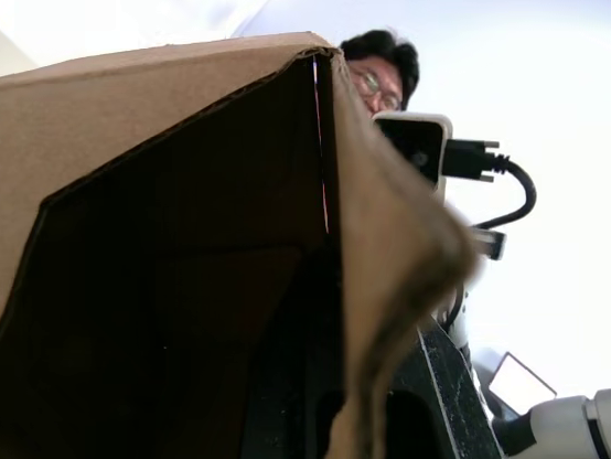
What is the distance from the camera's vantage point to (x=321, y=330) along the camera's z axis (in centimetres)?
6.7

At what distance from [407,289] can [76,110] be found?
1.90 inches

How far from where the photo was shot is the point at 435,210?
0.174 feet

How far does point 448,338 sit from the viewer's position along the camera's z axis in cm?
6.8

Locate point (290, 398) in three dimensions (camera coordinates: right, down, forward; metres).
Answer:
(-0.002, 0.023, 0.060)

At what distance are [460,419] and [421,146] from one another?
0.19m

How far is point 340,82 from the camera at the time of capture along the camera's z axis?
0.06 m

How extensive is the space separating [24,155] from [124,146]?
0.047 ft

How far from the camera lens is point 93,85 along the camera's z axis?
5.8 centimetres

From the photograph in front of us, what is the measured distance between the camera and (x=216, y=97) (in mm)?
56

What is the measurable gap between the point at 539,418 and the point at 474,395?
1.075ft

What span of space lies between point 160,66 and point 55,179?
0.067 ft

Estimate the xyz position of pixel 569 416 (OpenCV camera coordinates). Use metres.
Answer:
(0.190, 0.134, 0.314)

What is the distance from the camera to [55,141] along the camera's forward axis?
56 millimetres

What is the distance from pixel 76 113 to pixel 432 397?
62 millimetres

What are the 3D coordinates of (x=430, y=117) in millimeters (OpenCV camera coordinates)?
(66, -59, 230)

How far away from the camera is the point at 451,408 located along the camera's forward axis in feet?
0.20

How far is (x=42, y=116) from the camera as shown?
5.7 centimetres
